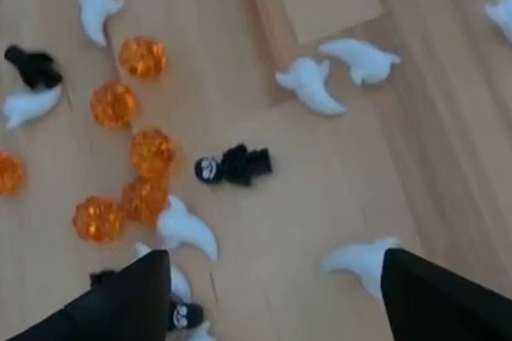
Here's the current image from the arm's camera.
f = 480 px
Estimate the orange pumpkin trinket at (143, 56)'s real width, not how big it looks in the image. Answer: 2.3 cm
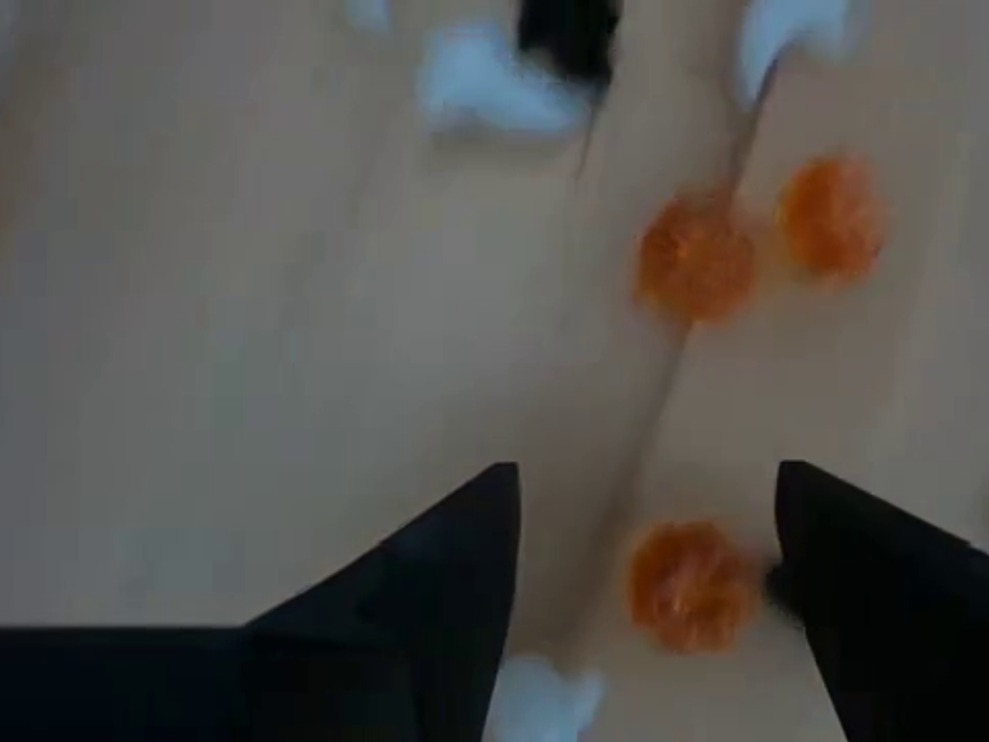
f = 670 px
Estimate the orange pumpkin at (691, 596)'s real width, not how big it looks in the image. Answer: 2.5 cm
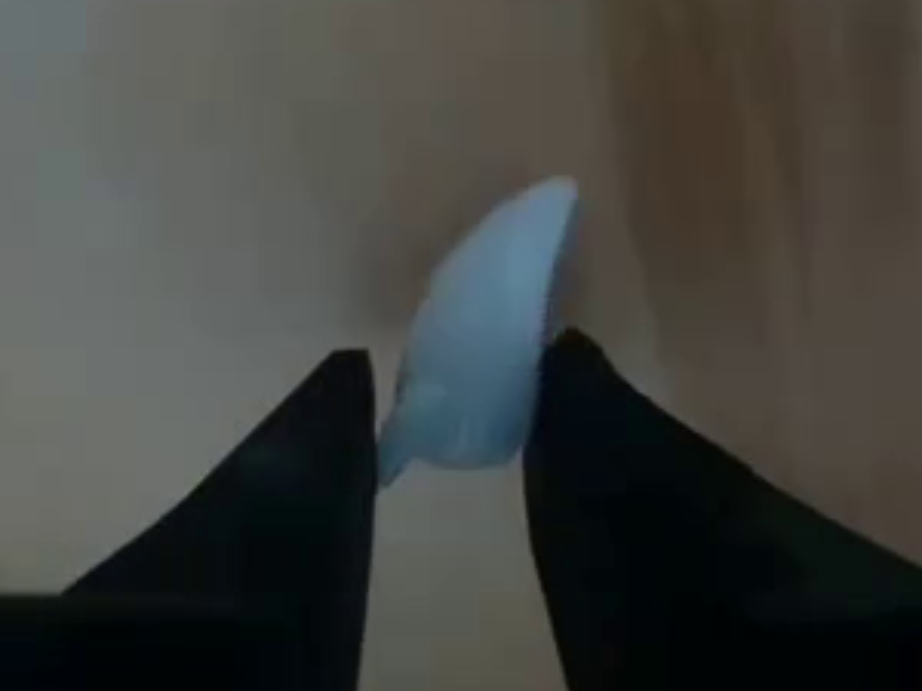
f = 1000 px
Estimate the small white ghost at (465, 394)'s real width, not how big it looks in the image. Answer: 1.4 cm
